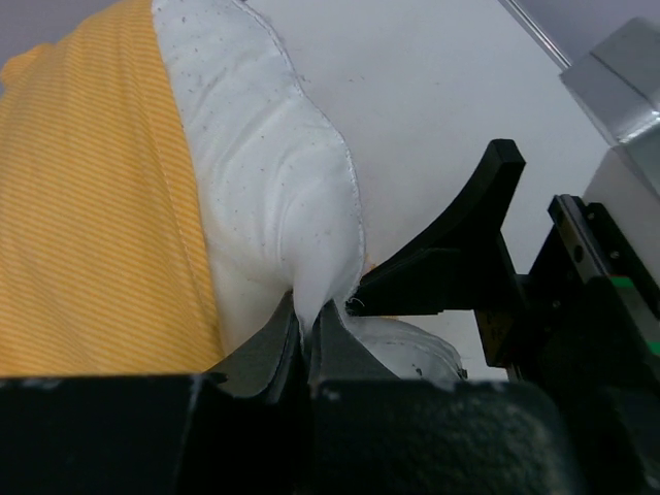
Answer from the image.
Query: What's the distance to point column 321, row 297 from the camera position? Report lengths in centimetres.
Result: 13.0 centimeters
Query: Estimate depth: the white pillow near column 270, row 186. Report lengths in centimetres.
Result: 15.4 centimeters
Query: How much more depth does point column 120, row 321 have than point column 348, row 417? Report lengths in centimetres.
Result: 14.8 centimeters
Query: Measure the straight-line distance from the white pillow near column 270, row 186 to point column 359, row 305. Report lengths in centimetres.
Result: 10.5 centimeters
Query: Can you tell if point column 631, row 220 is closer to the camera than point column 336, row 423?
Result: No
